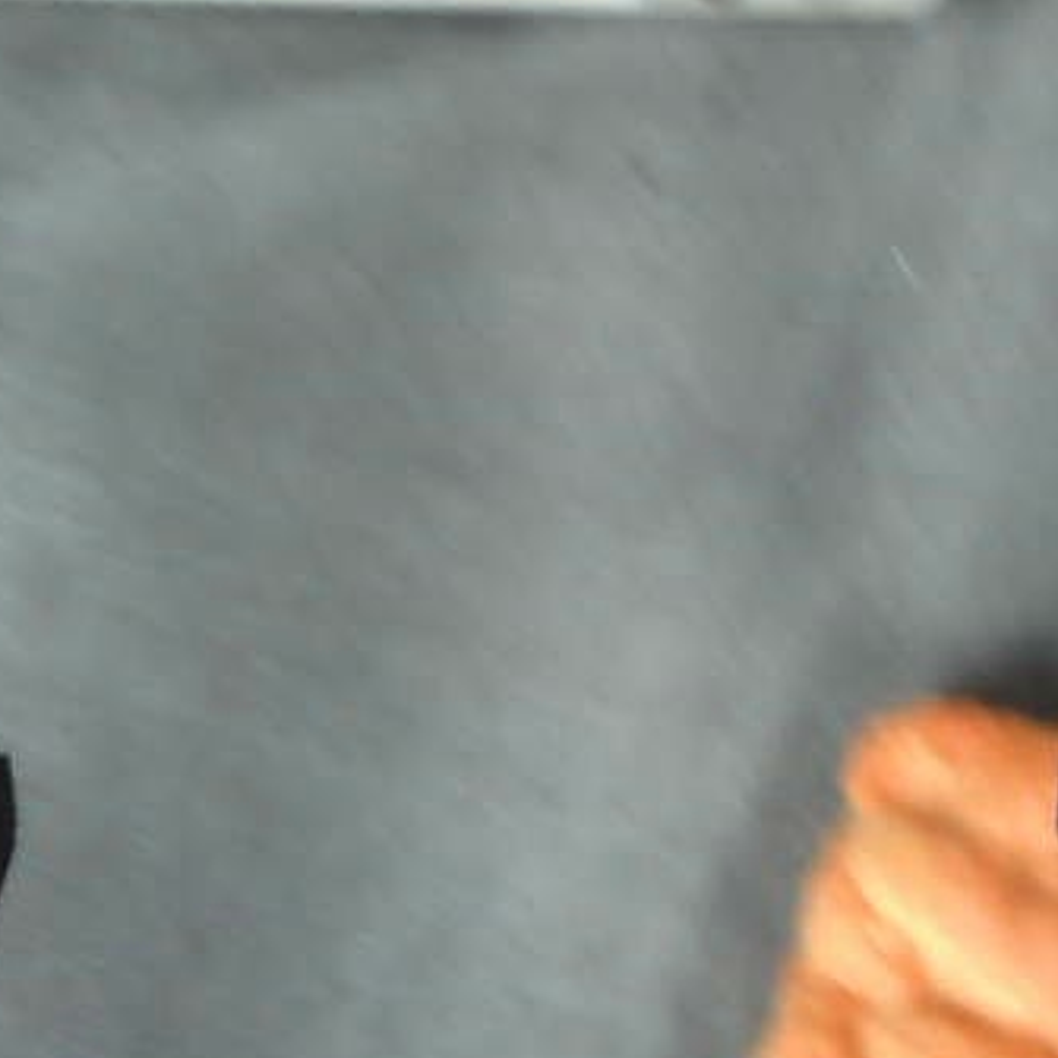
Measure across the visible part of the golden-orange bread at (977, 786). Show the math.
Real size: about 2.0 cm
Opposite edges: (961, 826), (1007, 715)
Apparent size = sqrt((1007 - 961)^2 + (826 - 715)^2) = 120 px
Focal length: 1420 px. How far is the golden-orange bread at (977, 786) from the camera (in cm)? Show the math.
Distance from the camera = focal length * real size / apparent size = 1420 * 2.0 / 120 = 23.7 cm
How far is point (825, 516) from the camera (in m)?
0.283
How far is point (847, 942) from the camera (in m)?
0.232
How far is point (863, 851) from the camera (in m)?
0.233
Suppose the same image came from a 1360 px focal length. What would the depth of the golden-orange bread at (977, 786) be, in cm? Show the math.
Distance from the camera = focal length * real size / apparent size = 1360 * 2.0 / 120 = 22.7 cm
